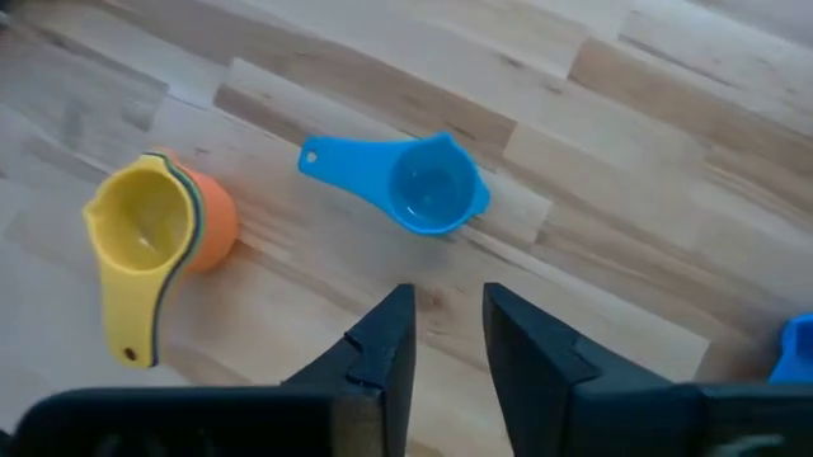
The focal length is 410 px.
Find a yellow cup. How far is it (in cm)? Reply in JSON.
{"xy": [159, 213], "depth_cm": 28.9}
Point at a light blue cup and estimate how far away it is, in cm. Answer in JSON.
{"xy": [413, 175], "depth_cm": 29.6}
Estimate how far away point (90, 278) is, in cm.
33.8
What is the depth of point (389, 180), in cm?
28.6
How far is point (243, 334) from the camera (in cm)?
32.5
